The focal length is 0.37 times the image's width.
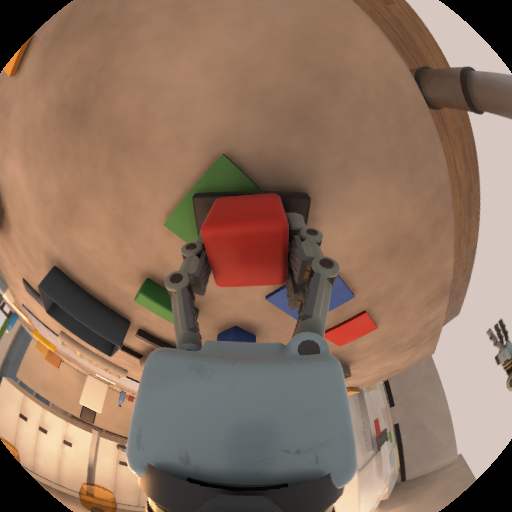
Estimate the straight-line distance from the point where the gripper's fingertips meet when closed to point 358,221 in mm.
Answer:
115

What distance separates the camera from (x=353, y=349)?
375mm

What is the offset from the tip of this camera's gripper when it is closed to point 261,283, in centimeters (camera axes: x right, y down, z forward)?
(0.8, 2.9, -2.0)

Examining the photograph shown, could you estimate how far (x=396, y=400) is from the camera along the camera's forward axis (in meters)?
2.075

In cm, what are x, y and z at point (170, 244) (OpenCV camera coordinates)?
(-9.3, -1.3, 19.2)

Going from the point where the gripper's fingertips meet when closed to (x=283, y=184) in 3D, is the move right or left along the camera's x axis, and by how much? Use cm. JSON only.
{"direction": "right", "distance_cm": 2.8}

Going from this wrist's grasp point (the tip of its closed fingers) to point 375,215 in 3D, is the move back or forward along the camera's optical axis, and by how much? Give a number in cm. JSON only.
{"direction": "forward", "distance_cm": 2.2}

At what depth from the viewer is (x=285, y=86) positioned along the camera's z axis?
101 millimetres

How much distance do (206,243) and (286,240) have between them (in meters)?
0.046

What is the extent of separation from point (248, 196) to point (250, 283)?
61 millimetres

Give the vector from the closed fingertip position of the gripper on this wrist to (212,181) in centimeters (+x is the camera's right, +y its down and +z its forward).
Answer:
(-3.2, -5.1, 0.0)

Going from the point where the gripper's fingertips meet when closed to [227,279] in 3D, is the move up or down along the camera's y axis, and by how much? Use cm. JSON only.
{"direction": "down", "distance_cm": 2.6}

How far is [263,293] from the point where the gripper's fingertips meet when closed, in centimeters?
11.1

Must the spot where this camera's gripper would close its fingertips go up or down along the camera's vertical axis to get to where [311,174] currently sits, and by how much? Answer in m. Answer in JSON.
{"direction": "up", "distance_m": 0.058}

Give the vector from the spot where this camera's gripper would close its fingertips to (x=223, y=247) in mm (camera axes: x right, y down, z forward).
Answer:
(-14, 6, -38)

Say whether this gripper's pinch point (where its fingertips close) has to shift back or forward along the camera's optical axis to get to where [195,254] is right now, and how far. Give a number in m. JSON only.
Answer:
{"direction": "back", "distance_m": 0.028}

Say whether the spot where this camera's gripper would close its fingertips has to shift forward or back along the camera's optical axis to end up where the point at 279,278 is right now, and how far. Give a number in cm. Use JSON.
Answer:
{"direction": "back", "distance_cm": 2.3}

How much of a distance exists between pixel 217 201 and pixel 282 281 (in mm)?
72

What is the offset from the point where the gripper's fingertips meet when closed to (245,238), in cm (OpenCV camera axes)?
(-0.1, 0.1, -4.2)

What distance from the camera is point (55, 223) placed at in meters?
0.165
